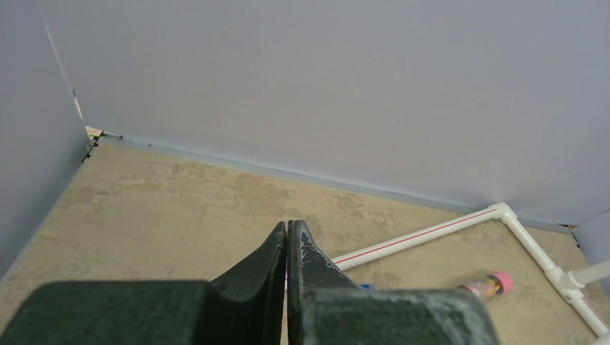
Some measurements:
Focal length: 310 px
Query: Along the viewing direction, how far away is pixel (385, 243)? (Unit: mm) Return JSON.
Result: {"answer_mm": 577}
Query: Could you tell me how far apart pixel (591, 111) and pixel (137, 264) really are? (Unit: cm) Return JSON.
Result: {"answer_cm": 76.6}
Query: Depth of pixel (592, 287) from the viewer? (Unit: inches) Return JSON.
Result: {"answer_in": 26.5}
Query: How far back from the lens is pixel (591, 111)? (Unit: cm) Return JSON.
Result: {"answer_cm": 50.5}
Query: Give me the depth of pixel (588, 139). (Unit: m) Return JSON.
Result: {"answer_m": 0.552}
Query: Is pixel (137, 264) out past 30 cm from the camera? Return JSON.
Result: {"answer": true}
